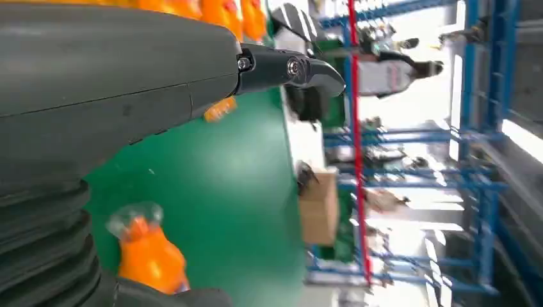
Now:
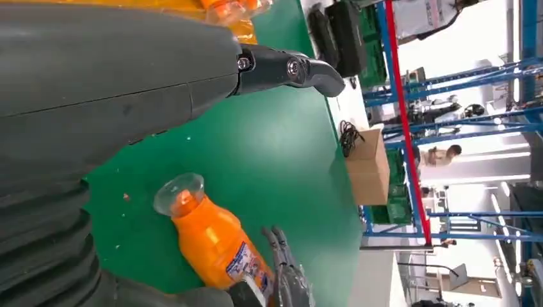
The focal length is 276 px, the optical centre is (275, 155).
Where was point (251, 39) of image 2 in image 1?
hidden
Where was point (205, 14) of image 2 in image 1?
hidden
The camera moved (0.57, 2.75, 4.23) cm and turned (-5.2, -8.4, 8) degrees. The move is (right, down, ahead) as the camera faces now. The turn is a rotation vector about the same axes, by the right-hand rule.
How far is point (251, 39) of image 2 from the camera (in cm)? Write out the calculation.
Match in image 1: hidden, so can't triangulate
Depth ≈ 54.4 cm
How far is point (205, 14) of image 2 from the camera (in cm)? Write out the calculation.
Match in image 1: hidden, so can't triangulate
Depth ≈ 43.6 cm
